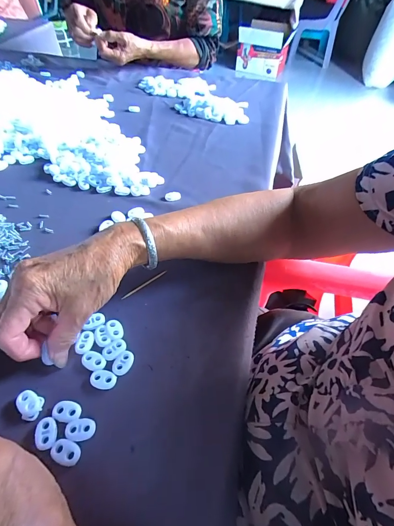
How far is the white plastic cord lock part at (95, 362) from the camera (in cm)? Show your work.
Edge pixels: (81, 361), (106, 361)
Actual size: about 2.2 cm
Apparent size = 106 - 81 = 25 px
Focal length: about 300 px
Depth = focal length * actual size / apparent size = 300 * 2.2 / 25 = 26.4 cm
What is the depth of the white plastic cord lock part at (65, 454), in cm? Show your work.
Edge pixels: (49, 452), (81, 452)
Actual size: about 2.3 cm
Apparent size = 81 - 49 = 32 px
Depth = focal length * actual size / apparent size = 300 * 2.3 / 32 = 21.6 cm
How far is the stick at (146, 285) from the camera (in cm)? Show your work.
Edge pixels: (121, 299), (166, 271)
Actual size: about 5.9 cm
Apparent size = sqrt((166 - 121)^2 + (299 - 271)^2) = 53 px
Depth = focal length * actual size / apparent size = 300 * 5.9 / 53 = 33.4 cm
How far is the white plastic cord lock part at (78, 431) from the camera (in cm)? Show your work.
Edge pixels: (65, 429), (95, 429)
Actual size: about 2.4 cm
Apparent size = 95 - 65 = 30 px
Depth = focal length * actual size / apparent size = 300 * 2.4 / 30 = 24.0 cm
